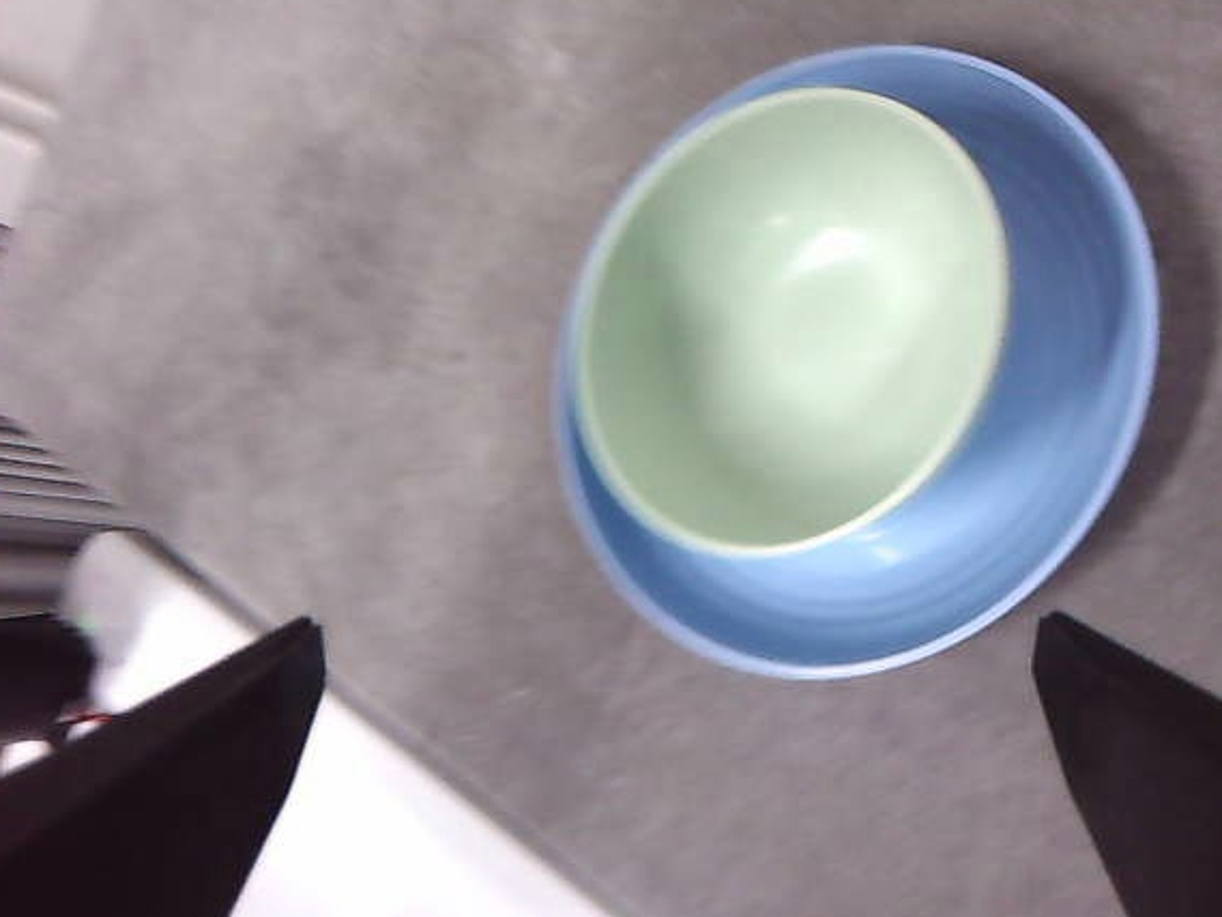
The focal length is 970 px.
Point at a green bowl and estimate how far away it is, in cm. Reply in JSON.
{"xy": [793, 314], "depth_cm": 33.2}
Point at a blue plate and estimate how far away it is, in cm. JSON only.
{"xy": [883, 598], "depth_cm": 29.8}
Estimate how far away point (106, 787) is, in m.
0.084
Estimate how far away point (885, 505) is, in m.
0.243
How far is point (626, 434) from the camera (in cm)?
31.2
